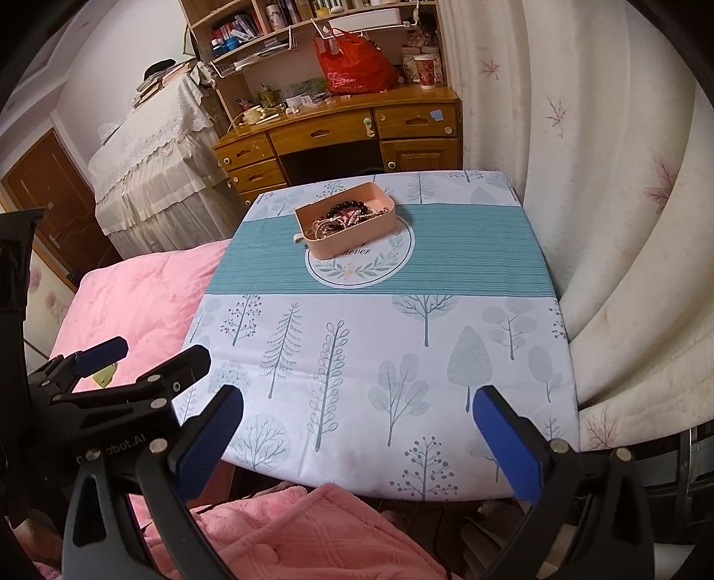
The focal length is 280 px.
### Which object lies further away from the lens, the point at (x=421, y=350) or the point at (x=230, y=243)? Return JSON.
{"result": "point at (x=230, y=243)"}

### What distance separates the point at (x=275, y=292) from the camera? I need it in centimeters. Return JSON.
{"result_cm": 47.6}

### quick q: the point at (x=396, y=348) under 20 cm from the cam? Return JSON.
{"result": false}

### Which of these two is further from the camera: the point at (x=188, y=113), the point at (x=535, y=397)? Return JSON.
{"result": "point at (x=188, y=113)"}

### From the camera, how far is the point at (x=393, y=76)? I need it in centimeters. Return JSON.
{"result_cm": 92.7}

